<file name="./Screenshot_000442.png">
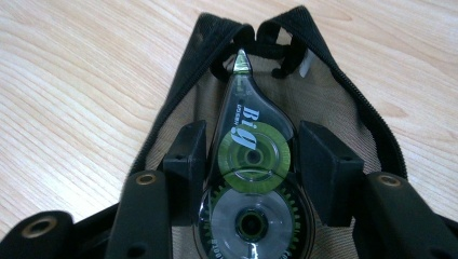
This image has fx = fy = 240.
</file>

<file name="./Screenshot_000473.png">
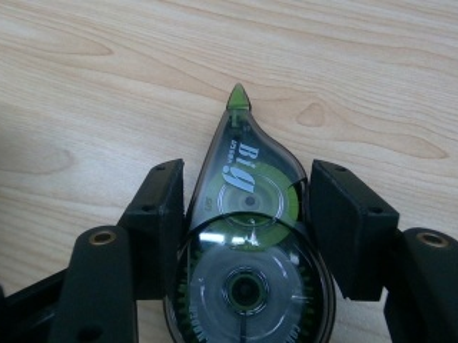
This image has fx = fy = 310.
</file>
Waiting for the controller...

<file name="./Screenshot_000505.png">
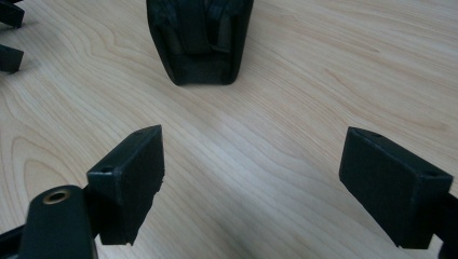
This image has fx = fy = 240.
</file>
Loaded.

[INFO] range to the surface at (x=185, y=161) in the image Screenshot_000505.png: 16.2 centimetres
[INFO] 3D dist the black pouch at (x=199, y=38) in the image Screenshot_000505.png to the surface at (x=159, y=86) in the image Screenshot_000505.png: 6.4 centimetres
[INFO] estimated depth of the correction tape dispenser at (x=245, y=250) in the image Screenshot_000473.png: 8.3 centimetres
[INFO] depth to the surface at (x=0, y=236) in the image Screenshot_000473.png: 11.0 centimetres
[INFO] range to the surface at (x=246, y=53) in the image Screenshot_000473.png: 16.0 centimetres
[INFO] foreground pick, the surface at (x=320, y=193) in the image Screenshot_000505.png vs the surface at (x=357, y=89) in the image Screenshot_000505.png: the surface at (x=320, y=193) in the image Screenshot_000505.png
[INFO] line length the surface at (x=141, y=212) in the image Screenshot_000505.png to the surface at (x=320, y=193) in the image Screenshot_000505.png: 11.0 centimetres
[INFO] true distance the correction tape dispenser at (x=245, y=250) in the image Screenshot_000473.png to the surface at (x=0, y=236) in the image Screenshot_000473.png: 9.2 centimetres
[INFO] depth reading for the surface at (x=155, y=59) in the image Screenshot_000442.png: 19.7 centimetres
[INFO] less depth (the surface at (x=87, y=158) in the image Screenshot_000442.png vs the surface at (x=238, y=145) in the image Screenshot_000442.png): the surface at (x=238, y=145) in the image Screenshot_000442.png
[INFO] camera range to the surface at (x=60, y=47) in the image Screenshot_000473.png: 15.7 centimetres
